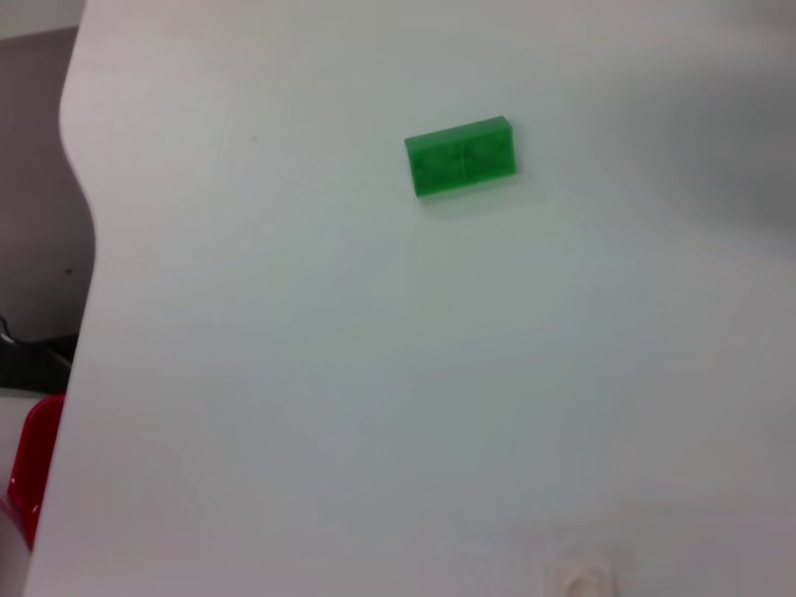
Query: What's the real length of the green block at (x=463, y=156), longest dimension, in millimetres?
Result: Probably 30 millimetres.
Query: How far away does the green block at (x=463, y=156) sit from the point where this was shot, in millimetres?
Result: That's 223 millimetres.
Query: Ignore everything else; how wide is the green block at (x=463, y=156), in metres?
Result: My estimate is 0.017 metres.
